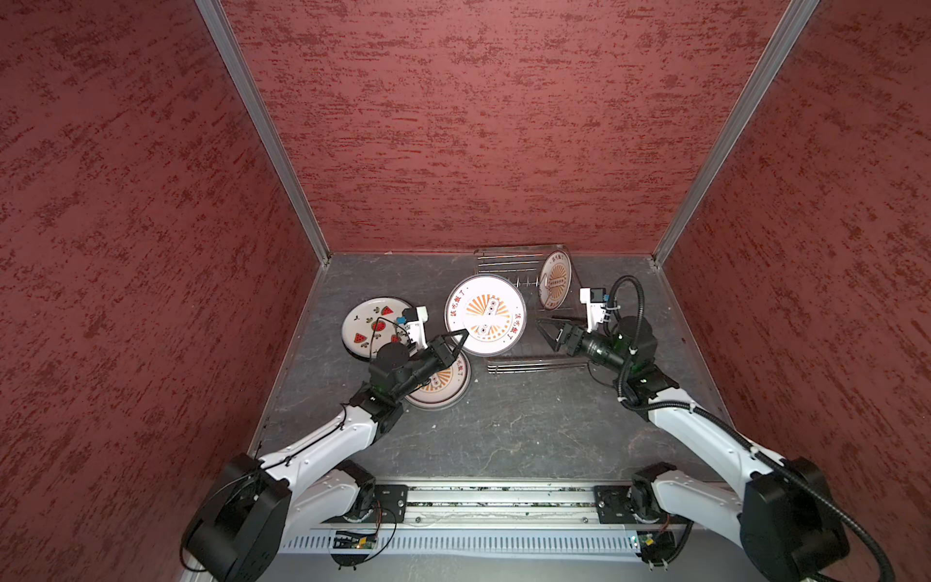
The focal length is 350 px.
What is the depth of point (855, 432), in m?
0.628
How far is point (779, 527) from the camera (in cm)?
40.2
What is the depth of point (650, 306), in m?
1.117
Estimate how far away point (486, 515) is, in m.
0.742
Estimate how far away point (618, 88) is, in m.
0.849
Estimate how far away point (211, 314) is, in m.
0.742
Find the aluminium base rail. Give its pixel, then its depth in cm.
(428, 506), 76.3 cm
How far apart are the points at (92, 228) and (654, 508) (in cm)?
103.2
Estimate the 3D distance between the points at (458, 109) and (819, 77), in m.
0.755
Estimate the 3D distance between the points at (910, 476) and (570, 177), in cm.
88.6
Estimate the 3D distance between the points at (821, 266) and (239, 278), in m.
1.251
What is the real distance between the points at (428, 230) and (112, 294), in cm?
79.5
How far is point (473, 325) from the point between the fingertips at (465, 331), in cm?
2.1
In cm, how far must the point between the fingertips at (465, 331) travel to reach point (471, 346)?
3.5
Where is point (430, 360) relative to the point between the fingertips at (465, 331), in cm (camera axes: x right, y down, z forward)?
-6.7, 4.8, -7.9
